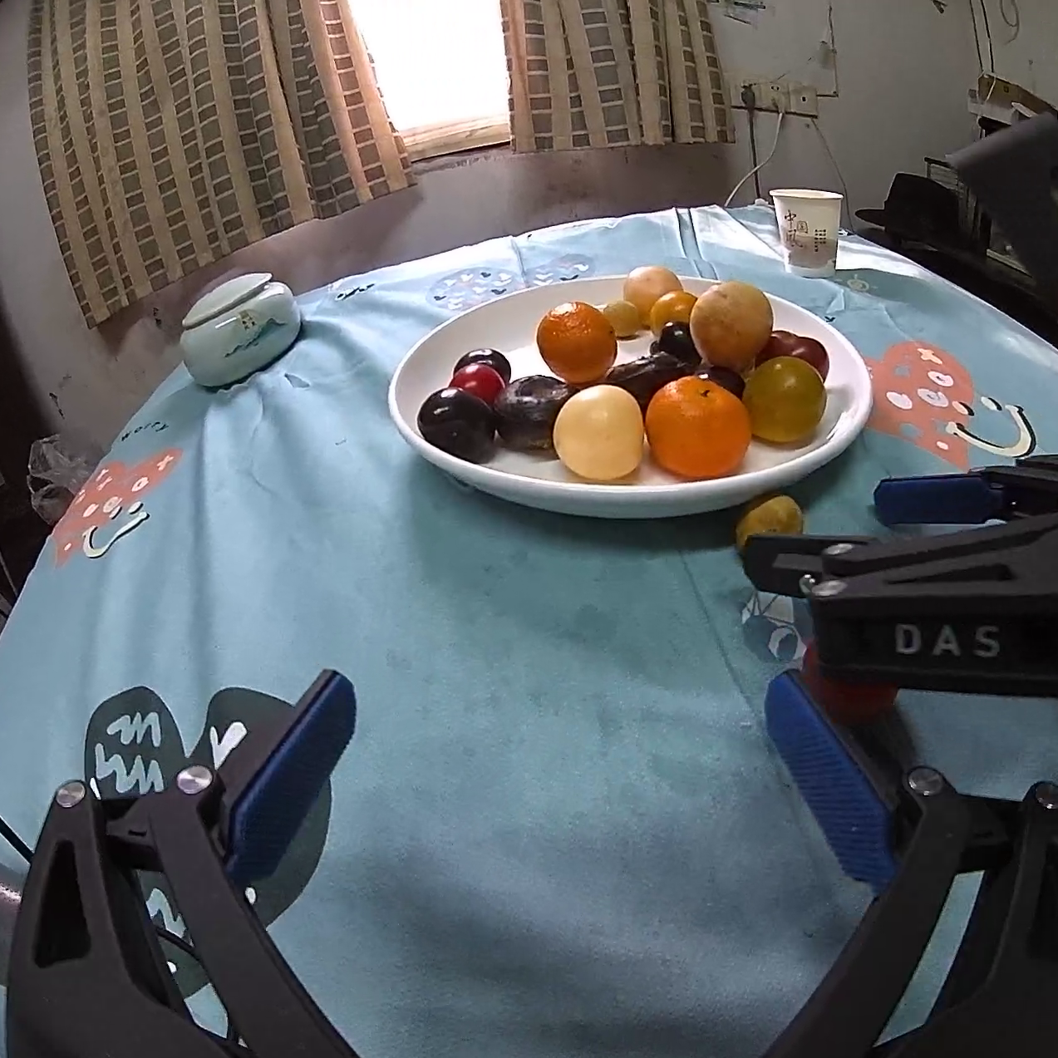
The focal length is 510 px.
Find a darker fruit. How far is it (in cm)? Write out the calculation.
Position in the image: (455, 421)
Edge pixels: (421, 405), (493, 439)
Apparent size = sqrt((493 - 421)^2 + (439 - 405)^2) = 80 px
Real size: about 3.6 cm
Depth = focal length * real size / apparent size = 510 * 3.6 / 80 = 22.9 cm
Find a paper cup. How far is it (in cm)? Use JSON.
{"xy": [805, 215], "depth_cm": 36.2}
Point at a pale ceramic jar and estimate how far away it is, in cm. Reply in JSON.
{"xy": [237, 327], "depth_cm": 39.0}
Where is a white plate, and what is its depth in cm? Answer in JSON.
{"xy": [505, 324], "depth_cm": 33.0}
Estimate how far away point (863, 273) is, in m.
0.387
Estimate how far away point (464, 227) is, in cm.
96.2
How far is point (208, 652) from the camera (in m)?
0.184
